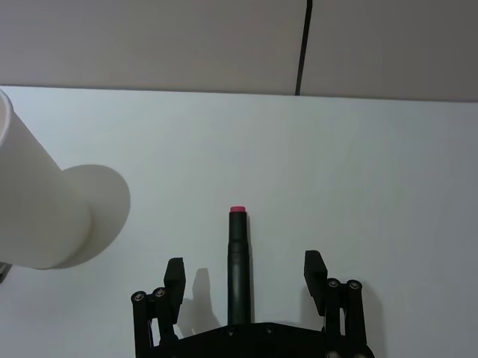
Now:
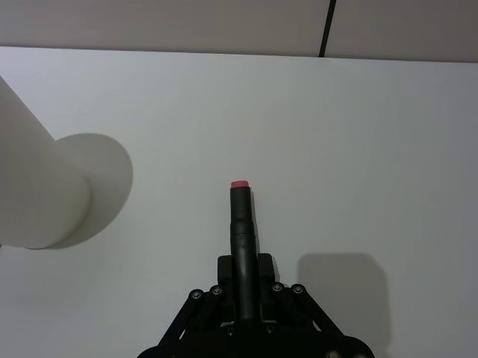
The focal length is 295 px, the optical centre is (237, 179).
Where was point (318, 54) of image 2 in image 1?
[294, 93]
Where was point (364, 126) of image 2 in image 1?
[333, 155]
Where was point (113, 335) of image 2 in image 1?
[112, 345]
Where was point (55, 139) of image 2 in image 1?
[61, 169]
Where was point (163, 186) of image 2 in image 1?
[157, 210]
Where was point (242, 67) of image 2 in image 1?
[227, 104]
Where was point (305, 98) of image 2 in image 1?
[283, 131]
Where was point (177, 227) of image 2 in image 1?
[169, 247]
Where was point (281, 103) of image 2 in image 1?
[262, 135]
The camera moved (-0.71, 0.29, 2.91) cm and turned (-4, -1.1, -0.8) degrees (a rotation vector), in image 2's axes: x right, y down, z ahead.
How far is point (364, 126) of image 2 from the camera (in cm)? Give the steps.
In image 1: (333, 155)
Lens distortion: small
Corrected for the turn = (333, 155) rotated by (4, 1.1, 0.8) degrees = (341, 135)
Disparity in x = 341 − 364 = -23 px
Pixels from centre = 341 − 237 = 104 px
Depth = (focal length × move right − pixels from centre × move ahead) ÷ disparity = (295 × (-0.71) − 104 × 2.91) ÷ (-23) = (-209.45 − 302.64) ÷ (-23) = -512.09 ÷ (-23) = 22.3 cm
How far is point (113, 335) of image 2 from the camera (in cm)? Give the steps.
In image 1: (112, 345)
Lens distortion: small
Corrected for the turn = (112, 345) rotated by (4, 1.1, 0.8) degrees = (121, 316)
Disparity in y = 316 − 335 = -19 px
Pixels from centre = 316 − 179 = 137 px
Depth = (focal length × move down − pixels from centre × move ahead) ÷ disparity = (295 × 0.29 − 137 × 2.91) ÷ (-19) = (85.55 − 398.67) ÷ (-19) = -313.12 ÷ (-19) = 16.5 cm
